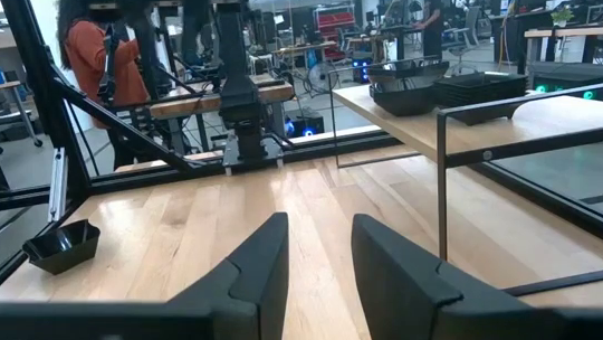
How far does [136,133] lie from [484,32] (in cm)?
372.7

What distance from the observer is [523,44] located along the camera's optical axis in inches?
115.57

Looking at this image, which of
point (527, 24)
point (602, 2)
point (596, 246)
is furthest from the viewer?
point (527, 24)

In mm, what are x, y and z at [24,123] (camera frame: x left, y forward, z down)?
(2670, 3349, -447)

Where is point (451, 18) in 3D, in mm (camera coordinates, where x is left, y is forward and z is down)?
(-1431, 3550, -1445)

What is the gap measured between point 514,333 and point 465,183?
0.597 meters

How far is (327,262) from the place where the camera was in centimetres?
42.7

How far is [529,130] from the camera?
320 millimetres

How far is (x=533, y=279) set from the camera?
0.367 m

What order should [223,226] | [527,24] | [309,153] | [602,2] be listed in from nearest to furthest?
[223,226]
[309,153]
[602,2]
[527,24]

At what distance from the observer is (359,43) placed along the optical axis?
12.087 ft

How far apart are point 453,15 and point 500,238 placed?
12.085 feet

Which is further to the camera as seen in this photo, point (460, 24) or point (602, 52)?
point (460, 24)

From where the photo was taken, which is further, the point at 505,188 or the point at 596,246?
the point at 505,188

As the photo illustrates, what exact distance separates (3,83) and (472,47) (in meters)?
4.488

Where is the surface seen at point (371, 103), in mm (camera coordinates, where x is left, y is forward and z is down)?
(-94, 497, -89)

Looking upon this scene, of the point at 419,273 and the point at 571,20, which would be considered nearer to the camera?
the point at 419,273

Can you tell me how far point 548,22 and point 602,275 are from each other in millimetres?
2976

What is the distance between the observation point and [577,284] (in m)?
0.354

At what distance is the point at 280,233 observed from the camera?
3.52 inches

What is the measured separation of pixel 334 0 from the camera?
11.706 ft

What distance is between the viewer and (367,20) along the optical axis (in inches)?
142.44

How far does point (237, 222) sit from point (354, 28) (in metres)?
3.479
